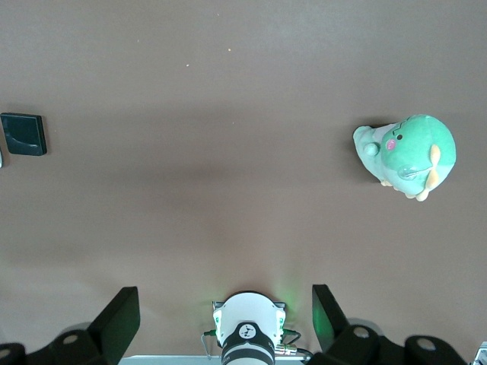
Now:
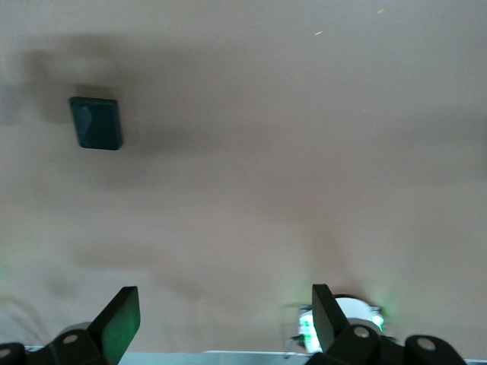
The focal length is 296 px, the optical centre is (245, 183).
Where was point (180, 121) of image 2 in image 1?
[91, 132]
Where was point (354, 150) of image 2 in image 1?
[232, 156]
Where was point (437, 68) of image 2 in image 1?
[280, 90]
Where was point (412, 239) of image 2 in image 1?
[296, 235]
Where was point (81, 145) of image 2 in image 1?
[10, 151]
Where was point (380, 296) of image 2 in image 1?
[280, 291]
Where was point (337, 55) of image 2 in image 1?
[204, 80]
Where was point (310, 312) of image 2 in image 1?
[221, 308]
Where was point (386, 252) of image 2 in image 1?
[277, 247]
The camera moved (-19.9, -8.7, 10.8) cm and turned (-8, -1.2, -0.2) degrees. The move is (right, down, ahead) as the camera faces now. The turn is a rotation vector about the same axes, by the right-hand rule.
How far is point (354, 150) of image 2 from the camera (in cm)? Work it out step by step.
Match in image 1: (232, 156)
Lens distortion: small
Corrected for the turn = (232, 156) rotated by (8, 1.2, 0.2) degrees = (238, 114)
Disparity in x = 238 − 354 = -116 px
Pixels from centre = 238 − 245 = -7 px
Depth = (focal length × move right − pixels from centre × move ahead) ÷ disparity = (296 × (-19.9) − (-7) × 10.8) ÷ (-116) = (-5890.4 − (-75.6)) ÷ (-116) = -5814.8 ÷ (-116) = 50.1 cm
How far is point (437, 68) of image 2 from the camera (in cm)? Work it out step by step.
Match in image 1: (280, 90)
Lens distortion: small
Corrected for the turn = (280, 90) rotated by (8, 1.2, 0.2) degrees = (289, 42)
Disparity in x = 289 − 437 = -148 px
Pixels from centre = 289 − 245 = 44 px
Depth = (focal length × move right − pixels from centre × move ahead) ÷ disparity = (296 × (-19.9) − 44 × 10.8) ÷ (-148) = (-5890.4 − 475.2) ÷ (-148) = -6365.6 ÷ (-148) = 43.0 cm
